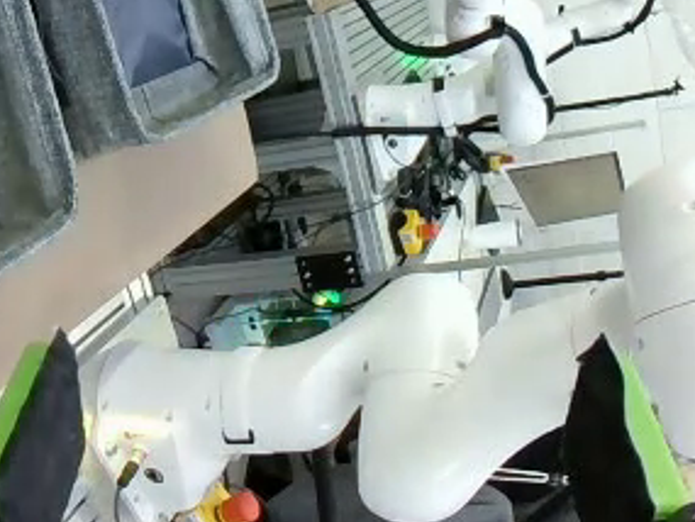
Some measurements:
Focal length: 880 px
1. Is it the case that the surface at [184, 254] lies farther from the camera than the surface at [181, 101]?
Yep.
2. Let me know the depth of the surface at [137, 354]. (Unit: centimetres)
95.5 cm.
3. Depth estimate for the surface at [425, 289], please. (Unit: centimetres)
87.3 cm.
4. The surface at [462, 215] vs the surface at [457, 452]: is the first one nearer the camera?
Nope.
